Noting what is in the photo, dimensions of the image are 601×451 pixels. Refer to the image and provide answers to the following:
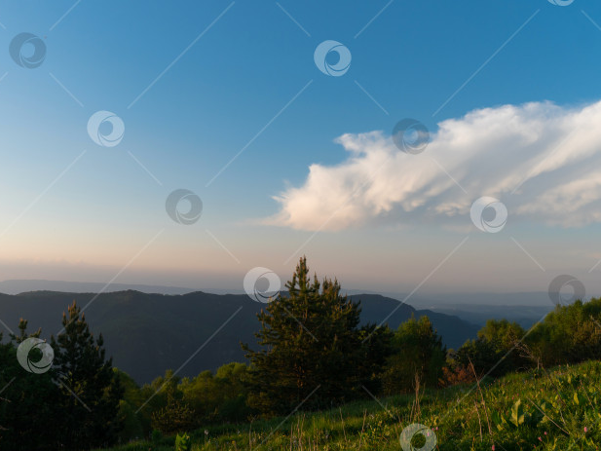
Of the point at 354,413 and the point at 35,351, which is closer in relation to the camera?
the point at 354,413

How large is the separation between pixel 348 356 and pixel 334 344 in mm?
3355

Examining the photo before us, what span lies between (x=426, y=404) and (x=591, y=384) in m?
4.20

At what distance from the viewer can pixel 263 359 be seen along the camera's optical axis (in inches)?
1083

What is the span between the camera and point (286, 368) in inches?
1039

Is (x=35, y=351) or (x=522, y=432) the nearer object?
(x=522, y=432)

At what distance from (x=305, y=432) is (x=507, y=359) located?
50.1m

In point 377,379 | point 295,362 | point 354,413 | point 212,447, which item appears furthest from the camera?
point 377,379

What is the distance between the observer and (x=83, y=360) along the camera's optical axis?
96.2ft

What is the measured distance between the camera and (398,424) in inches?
259

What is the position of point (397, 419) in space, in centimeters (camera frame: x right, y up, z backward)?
(207, -411, -749)

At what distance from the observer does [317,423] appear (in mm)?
8456

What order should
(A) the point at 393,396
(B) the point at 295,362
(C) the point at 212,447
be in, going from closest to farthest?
(C) the point at 212,447
(A) the point at 393,396
(B) the point at 295,362

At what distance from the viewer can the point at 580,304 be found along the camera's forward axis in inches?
2905

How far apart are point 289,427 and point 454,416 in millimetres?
4667

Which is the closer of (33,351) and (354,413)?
(354,413)

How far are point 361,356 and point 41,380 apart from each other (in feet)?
77.7

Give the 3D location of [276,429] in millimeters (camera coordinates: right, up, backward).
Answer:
(-603, -5341, -9443)

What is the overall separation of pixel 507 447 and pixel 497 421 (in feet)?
1.73

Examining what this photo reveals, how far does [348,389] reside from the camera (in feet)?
86.6

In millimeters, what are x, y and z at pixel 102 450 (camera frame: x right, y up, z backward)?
(-6085, -7020, -11504)

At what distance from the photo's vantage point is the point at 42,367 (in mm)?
26954

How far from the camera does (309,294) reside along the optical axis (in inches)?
1097
